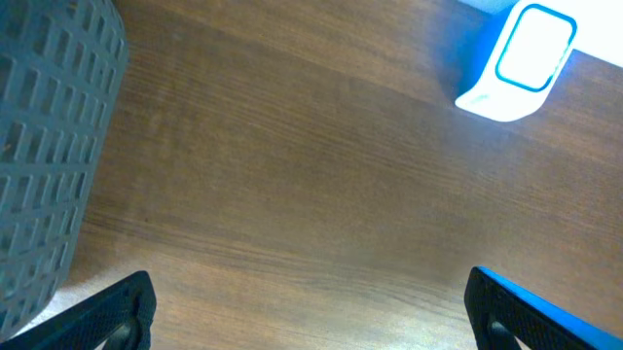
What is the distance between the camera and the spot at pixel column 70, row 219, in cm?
33 cm
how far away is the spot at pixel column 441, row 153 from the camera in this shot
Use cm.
43 cm
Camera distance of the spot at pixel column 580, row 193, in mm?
466 mm
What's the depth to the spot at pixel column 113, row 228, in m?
0.37 m
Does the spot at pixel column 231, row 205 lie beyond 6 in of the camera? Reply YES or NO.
YES
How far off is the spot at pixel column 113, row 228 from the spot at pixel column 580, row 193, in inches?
25 in
